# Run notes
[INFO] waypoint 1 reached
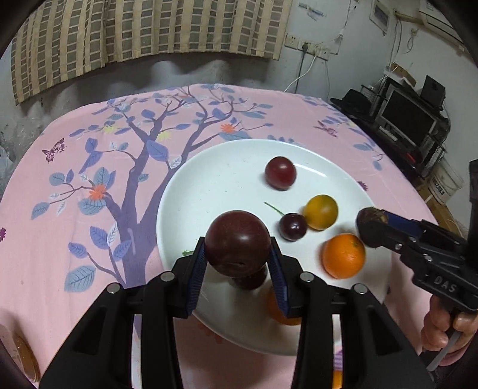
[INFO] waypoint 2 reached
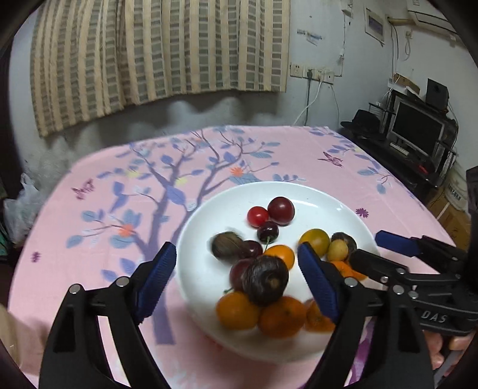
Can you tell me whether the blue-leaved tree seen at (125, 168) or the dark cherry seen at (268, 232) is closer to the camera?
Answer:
the dark cherry
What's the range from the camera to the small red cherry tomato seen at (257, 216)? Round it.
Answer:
about 24 cm
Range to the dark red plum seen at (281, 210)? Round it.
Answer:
about 24 cm
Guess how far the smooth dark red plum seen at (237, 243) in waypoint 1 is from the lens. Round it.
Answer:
about 10 cm
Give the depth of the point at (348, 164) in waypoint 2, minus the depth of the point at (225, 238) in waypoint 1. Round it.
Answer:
31 cm
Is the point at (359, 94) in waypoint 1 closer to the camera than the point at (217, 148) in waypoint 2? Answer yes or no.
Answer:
no
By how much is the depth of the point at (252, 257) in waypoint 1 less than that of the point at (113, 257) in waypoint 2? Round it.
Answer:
11 cm
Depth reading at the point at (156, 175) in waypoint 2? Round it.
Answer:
about 35 cm
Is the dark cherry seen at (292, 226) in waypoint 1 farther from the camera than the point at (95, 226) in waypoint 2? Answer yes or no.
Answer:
no
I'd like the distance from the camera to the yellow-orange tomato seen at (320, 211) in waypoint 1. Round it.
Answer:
about 17 cm
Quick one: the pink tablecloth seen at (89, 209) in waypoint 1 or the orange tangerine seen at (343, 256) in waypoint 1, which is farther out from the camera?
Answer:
the pink tablecloth
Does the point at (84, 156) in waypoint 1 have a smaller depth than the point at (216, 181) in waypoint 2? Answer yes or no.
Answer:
yes
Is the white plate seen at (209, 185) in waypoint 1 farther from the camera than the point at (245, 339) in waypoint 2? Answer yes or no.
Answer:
yes
